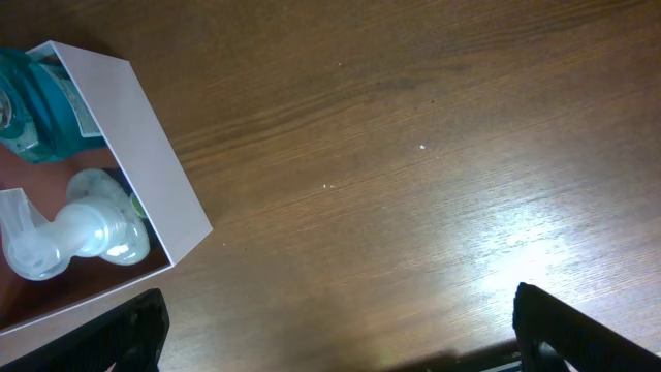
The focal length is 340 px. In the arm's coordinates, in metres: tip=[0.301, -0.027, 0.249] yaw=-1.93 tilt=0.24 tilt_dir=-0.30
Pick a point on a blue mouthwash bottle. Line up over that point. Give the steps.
Blue mouthwash bottle: at (49, 129)
Spot straight below the gripper: (332, 171)
Gap right in the picture: about -0.191 m
Gap up in the picture: about 0.046 m
Picture right, in the arm's axes = (cos(yaw), sin(yaw)) = (cos(-1.93), sin(-1.93)) = (-0.352, -0.936)
Picture up, in the arm's axes = (-sin(yaw), cos(yaw)) = (0.936, -0.352)
Move = gap right * picture right + gap up * picture up = -0.191 * (-0.352, -0.936) + 0.046 * (0.936, -0.352) = (0.110, 0.163) m
New position = tip + move = (0.301, -0.027) + (0.110, 0.163) = (0.411, 0.136) m
Distance to move = sqrt(0.110^2 + 0.163^2) = 0.197 m
Lined up before the move (within 0.02 m)? 0.197 >= 0.02, so no
